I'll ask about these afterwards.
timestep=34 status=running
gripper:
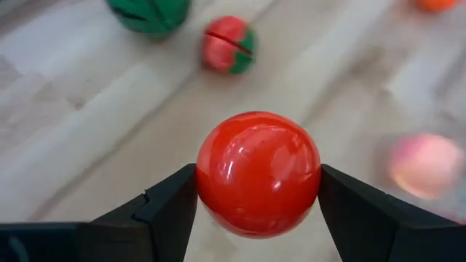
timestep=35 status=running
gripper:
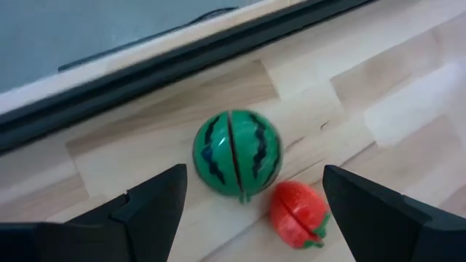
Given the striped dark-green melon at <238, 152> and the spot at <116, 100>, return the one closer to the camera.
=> It looks like the striped dark-green melon at <238, 152> is nearer.
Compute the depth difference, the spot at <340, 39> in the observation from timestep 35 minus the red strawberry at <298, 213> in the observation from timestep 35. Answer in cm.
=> The spot at <340, 39> in the observation from timestep 35 sits 7.3 cm further back.
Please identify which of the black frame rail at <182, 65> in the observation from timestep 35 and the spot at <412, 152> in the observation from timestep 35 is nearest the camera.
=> The black frame rail at <182, 65> in the observation from timestep 35 is closest.
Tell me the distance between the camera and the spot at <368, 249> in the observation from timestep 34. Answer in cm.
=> Approximately 7.0 cm.
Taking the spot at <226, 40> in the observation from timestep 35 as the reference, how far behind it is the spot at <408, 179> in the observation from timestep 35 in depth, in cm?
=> Close to 3.5 cm.
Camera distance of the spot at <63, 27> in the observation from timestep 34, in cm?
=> Its depth is about 18.4 cm.
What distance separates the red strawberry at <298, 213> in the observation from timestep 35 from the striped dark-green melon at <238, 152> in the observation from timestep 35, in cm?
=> The distance is about 6.6 cm.
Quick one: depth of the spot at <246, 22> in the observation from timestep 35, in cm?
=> Estimated at 20.1 cm.
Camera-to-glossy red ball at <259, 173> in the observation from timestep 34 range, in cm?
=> Around 8.4 cm.
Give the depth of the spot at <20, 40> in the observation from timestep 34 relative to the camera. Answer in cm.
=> The depth is 17.6 cm.
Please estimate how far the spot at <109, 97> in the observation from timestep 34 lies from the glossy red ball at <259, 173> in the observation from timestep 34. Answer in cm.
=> Estimated: 15.5 cm.
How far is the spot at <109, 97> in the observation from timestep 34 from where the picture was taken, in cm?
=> It's roughly 18.6 cm from the lens.
